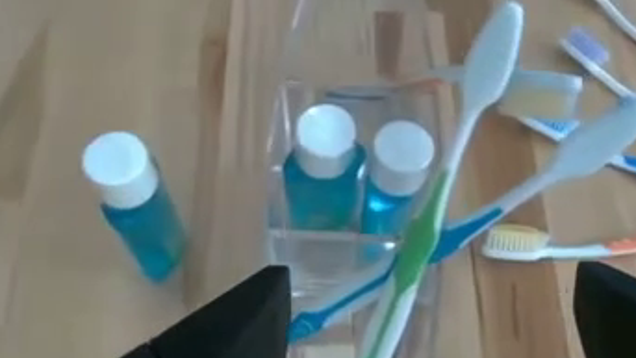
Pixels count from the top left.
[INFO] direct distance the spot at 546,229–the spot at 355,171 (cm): 13
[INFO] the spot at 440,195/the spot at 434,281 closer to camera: spot at 440,195
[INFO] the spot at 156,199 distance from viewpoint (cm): 25
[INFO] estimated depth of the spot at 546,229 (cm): 31
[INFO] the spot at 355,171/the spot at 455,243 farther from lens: spot at 355,171
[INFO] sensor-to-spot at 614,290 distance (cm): 9
